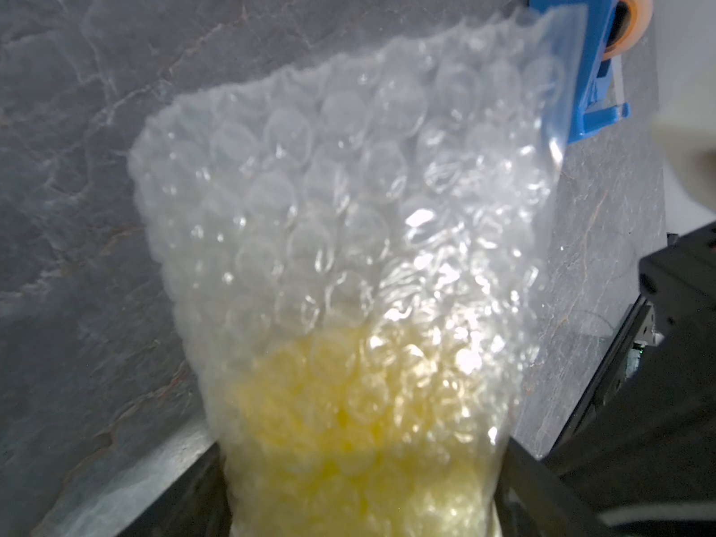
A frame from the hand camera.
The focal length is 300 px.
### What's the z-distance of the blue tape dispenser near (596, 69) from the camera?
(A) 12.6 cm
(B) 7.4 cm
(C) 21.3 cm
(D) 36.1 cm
(C) 21.3 cm

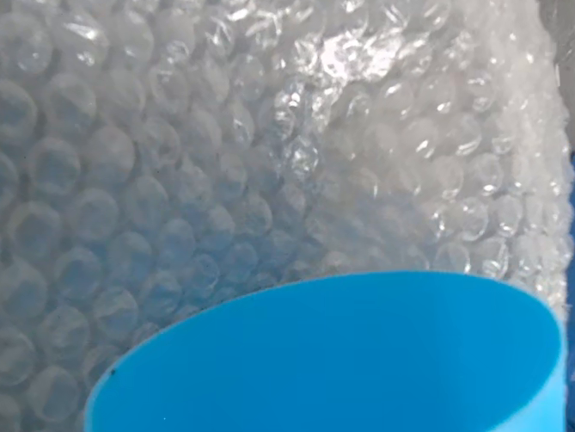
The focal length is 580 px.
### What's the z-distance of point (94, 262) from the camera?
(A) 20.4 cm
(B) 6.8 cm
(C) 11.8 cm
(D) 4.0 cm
(C) 11.8 cm

